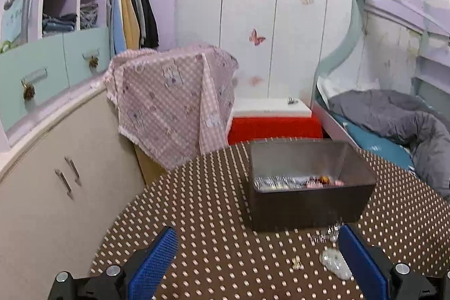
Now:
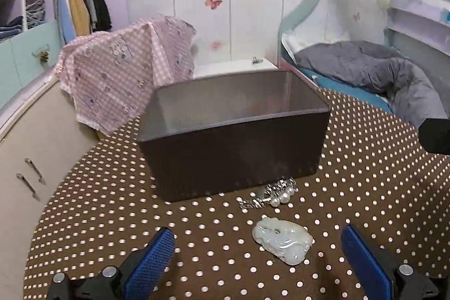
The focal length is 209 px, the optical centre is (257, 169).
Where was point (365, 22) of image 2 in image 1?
[395, 70]
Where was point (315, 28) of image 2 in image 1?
[349, 74]
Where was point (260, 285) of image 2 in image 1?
[324, 292]
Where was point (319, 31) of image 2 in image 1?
[352, 77]
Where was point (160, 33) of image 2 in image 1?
[210, 64]
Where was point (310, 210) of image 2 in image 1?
hidden
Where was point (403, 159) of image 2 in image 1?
[418, 213]
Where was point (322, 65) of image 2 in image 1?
[353, 113]
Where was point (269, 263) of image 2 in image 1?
[329, 278]
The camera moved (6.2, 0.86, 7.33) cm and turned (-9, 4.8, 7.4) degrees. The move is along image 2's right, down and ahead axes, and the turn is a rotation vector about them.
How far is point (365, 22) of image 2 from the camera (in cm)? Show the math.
Same point in image 1: (395, 70)
Lens distortion: too large to triangulate
Estimated depth ≈ 133.8 cm
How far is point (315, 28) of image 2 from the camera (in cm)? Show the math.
Same point in image 1: (349, 74)
Lens distortion: too large to triangulate
Estimated depth ≈ 135.4 cm
